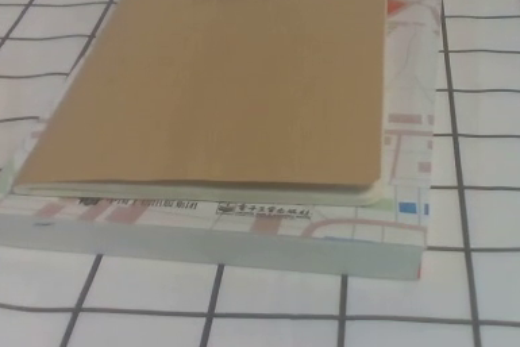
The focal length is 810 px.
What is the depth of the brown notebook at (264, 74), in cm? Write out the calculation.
Actual size ≈ 14.1 cm
Endpoints: (81, 69), (382, 78)
Size in the image = √((382 - 81)² + (78 - 69)²) = 301 px
Distance = focal length × actual size / size in the image = 810 × 14.1 / 301 = 37.9 cm
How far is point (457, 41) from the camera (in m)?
0.45
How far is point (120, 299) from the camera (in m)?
0.30
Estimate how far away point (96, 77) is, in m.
0.38
